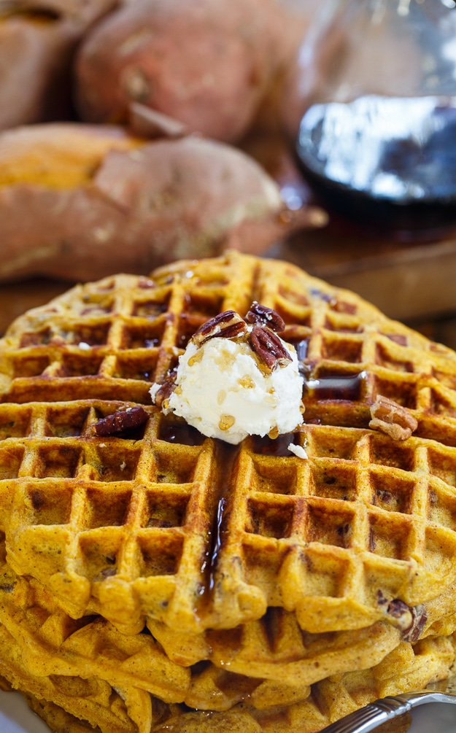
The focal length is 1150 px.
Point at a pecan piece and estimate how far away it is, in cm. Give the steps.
Location: (121, 421)
Edge pixels: (95, 430), (147, 413)
Size in the image = sqrt((147 - 95)^2 + (430 - 413)^2) = 55 px
Physical size: about 2.1 cm
Distance = focal length * physical size / size in the image = 1150 * 2.1 / 55 = 43.9 cm
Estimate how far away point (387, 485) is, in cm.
43.4
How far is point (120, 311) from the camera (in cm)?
50.0
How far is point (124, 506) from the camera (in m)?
0.43
